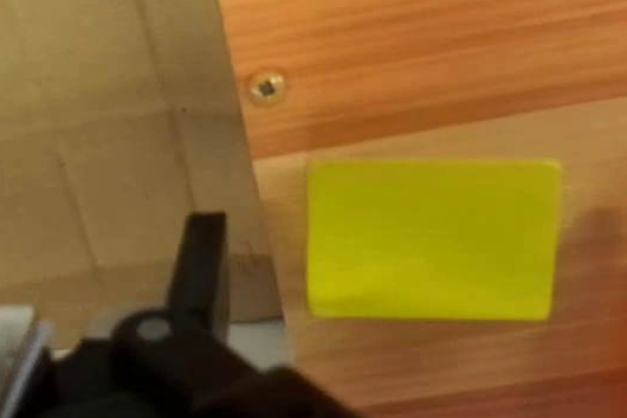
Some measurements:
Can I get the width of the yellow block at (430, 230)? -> Around 3.4 cm across.
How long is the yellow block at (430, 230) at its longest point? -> I make the yellow block at (430, 230) about 5.1 cm.
